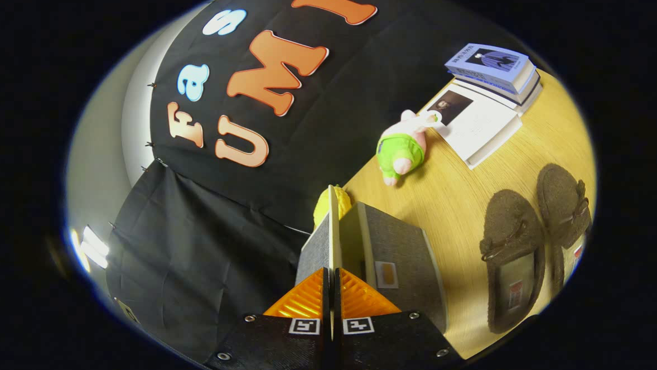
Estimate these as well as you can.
The range from the camera to pixel column 229, row 250 is 85.2cm.
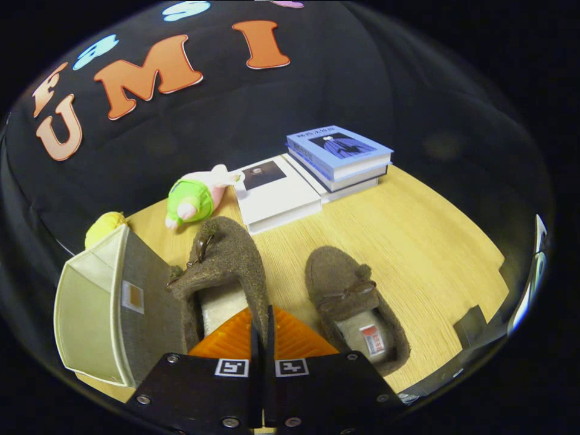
The range from the camera to the wooden table seen at column 427, row 241 is 28.6cm.
